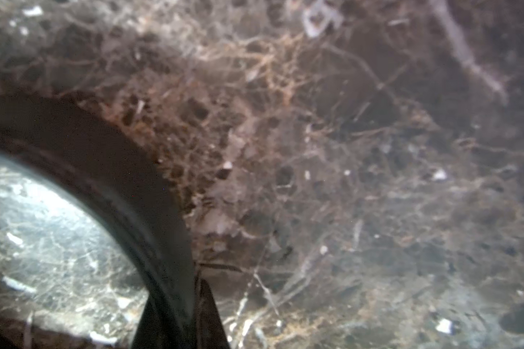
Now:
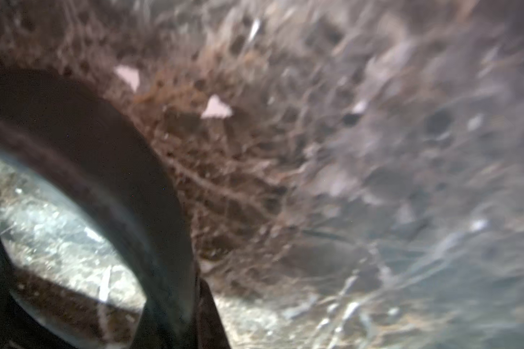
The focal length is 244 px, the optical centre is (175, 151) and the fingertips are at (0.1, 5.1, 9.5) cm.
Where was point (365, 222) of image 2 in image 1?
[247, 253]
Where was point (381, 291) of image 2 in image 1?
[267, 308]
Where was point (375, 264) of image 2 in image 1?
[260, 285]
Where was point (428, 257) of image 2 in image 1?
[296, 277]
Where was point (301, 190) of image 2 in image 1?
[194, 231]
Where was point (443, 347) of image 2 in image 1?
[319, 347]
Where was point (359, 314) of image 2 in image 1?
[254, 329]
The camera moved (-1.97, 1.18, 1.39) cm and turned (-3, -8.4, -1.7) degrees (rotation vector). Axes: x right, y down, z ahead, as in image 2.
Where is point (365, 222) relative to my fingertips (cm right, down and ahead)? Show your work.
Same point in image 1: (247, 253)
Lens distortion: small
With the camera's turn undone = (247, 253) rotated by (3, 8.4, 1.7) degrees = (283, 246)
Disparity in x = 283 - 365 = -82 px
Pixels from centre = 283 - 175 = 108 px
Depth = (focal length * move right - pixels from centre * move ahead) / disparity = (244 * (-1.97) - 108 * 1.39) / (-82) = (-480.68 - 150.12) / (-82) = -630.8 / (-82) = 7.7 cm
Right of the camera = (x - centre x) * depth / focal length = (365 - 175) * 7.7 / 244 = 6.0 cm
Down from the camera = (y - centre y) * depth / focal length = (222 - 151) * 7.7 / 244 = 2.2 cm
Offset = (right, down, depth) - fingertips = (6.0, 2.2, 7.7) - (0.1, 5.1, 9.5) = (5.9, -2.9, -1.8) cm
Between the fingers? no
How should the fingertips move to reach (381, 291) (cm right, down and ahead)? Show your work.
Same point in image 1: (267, 308)
Lens distortion: small
With the camera's turn undone = (267, 308) rotated by (3, 8.4, 1.7) degrees = (302, 303)
Disparity in x = 302 - 381 = -79 px
Pixels from centre = 302 - 175 = 127 px
Depth = (focal length * move right - pixels from centre * move ahead) / disparity = (244 * (-1.97) - 127 * 1.39) / (-79) = (-480.68 - 176.53) / (-79) = -657.21 / (-79) = 8.3 cm
Right of the camera ~ 7.0 cm
Down from the camera ~ 4.5 cm
Offset = (right, down, depth) - fingertips = (7.0, 4.5, 8.3) - (0.1, 5.1, 9.5) = (6.9, -0.6, -1.2) cm
Between the fingers? no
